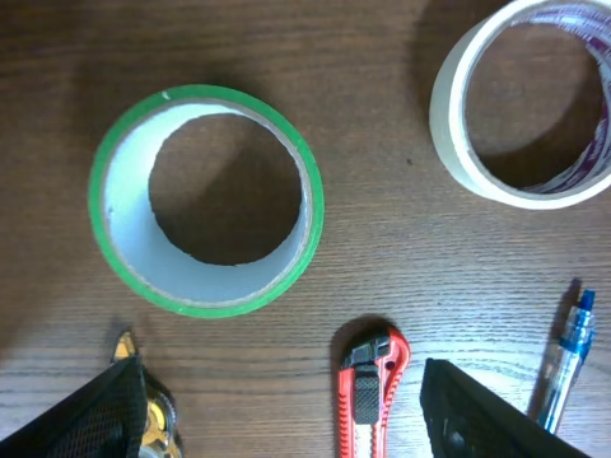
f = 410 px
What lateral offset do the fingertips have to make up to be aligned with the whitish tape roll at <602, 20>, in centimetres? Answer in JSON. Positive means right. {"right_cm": 13.2}
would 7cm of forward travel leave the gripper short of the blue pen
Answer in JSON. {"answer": true}
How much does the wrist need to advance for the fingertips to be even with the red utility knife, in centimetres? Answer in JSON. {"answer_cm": 9.5}
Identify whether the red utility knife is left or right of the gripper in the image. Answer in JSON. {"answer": "right"}
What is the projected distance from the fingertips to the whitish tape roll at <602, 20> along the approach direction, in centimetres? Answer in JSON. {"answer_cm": 12.2}
